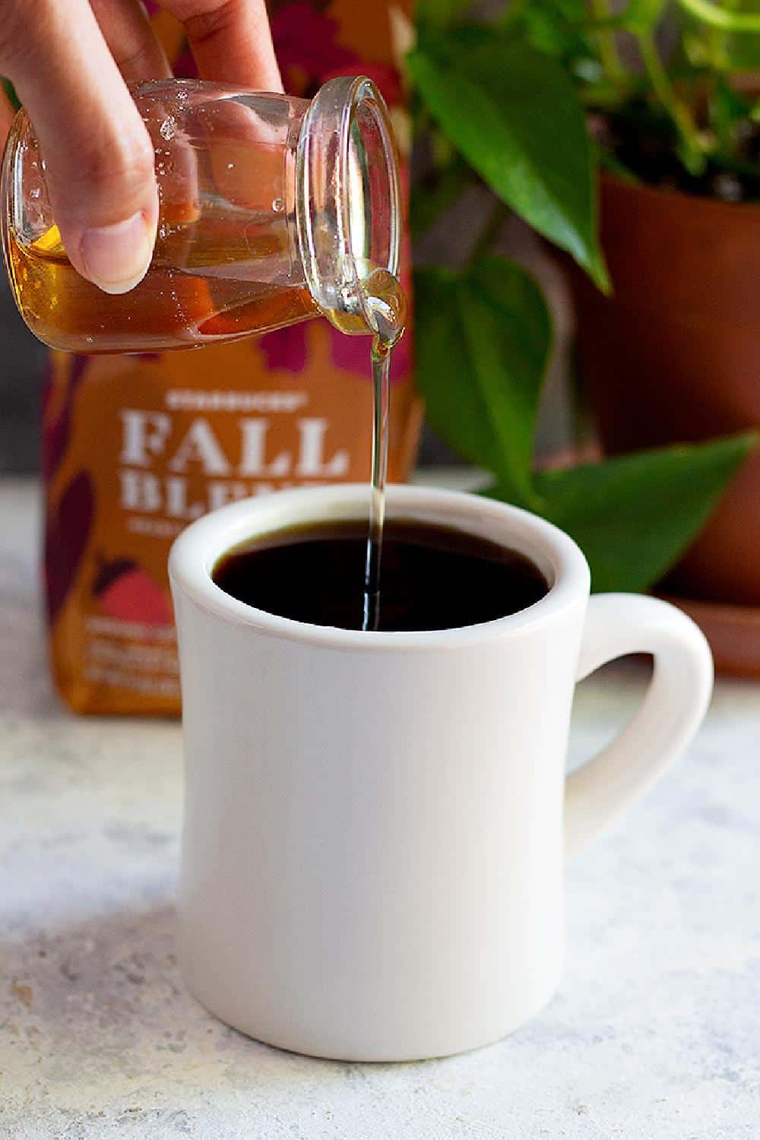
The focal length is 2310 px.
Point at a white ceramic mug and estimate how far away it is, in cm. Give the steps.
Position in the image: (397, 791)
Edges: (261, 1037), (543, 522)
Size in the image = sqrt((543 - 261)**2 + (1037 - 522)**2) = 587 px
Actual size ~ 11.3 cm
Depth = focal length * actual size / size in the image = 2310 * 11.3 / 587 = 44.5 cm
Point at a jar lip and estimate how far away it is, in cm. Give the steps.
Position in the image: (337, 194)
Edges: (339, 326), (343, 75)
Size in the image = sqrt((343 - 339)**2 + (326 - 75)**2) = 251 px
Actual size ~ 4.7 cm
Depth = focal length * actual size / size in the image = 2310 * 4.7 / 251 = 43.3 cm
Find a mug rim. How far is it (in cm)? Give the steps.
Position in the image: (346, 508)
Edges: (169, 555), (586, 562)
Size in the image = sqrt((586 - 169)**2 + (562 - 555)**2) = 417 px
Actual size ~ 8.3 cm
Depth = focal length * actual size / size in the image = 2310 * 8.3 / 417 = 46.0 cm
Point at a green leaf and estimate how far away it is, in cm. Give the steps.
Position in the image: (516, 131)
Edges: (448, 36), (605, 286)
Size in the image = sqrt((605 - 448)**2 + (286 - 36)**2) = 295 px
Actual size ~ 7.4 cm
Depth = focal length * actual size / size in the image = 2310 * 7.4 / 295 = 57.9 cm
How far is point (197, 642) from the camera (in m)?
0.440
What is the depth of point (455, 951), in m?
0.451
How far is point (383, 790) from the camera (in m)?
0.433
